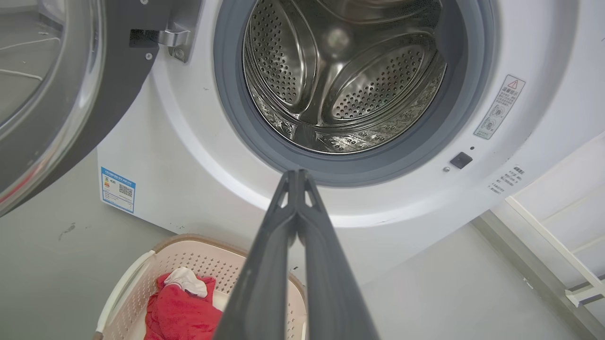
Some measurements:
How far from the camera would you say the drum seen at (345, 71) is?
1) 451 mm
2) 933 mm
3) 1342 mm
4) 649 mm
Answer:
4) 649 mm
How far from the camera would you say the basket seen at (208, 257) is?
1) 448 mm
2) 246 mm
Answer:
1) 448 mm
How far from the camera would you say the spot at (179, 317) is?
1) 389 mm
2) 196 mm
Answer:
1) 389 mm
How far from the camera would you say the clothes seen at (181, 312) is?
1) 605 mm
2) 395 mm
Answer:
2) 395 mm
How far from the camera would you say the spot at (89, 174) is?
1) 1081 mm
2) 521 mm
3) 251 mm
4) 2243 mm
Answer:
2) 521 mm
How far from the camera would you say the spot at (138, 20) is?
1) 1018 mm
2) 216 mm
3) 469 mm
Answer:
2) 216 mm
